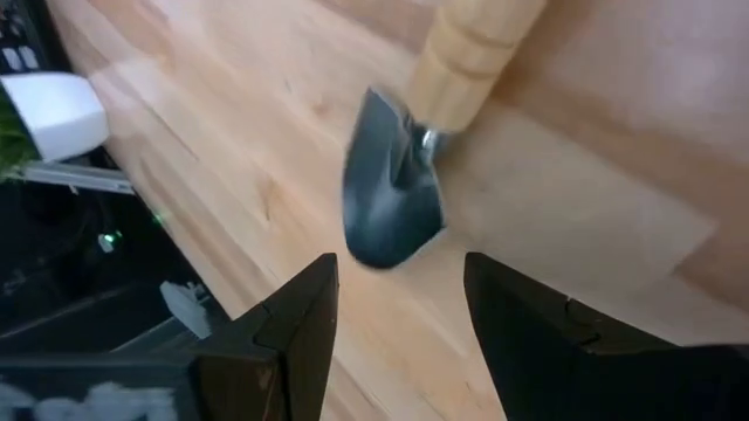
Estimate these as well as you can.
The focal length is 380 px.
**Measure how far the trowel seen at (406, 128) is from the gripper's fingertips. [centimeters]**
The fingertips are 4.1 cm from the trowel seen at (406, 128).

